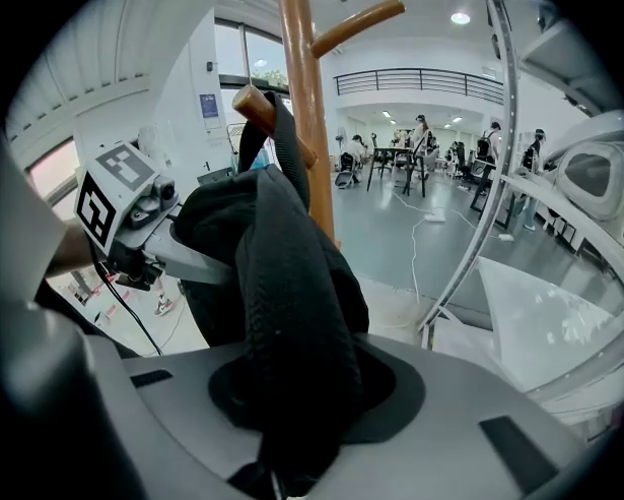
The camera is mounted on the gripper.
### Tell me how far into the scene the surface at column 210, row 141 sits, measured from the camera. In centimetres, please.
~211.2 centimetres

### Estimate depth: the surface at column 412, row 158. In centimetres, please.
~207.8 centimetres

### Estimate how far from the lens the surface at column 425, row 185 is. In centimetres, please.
~266.8 centimetres

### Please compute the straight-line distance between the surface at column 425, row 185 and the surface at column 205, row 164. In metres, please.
~4.260 metres

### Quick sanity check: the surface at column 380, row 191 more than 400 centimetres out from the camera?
no

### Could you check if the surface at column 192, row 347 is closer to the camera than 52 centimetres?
no

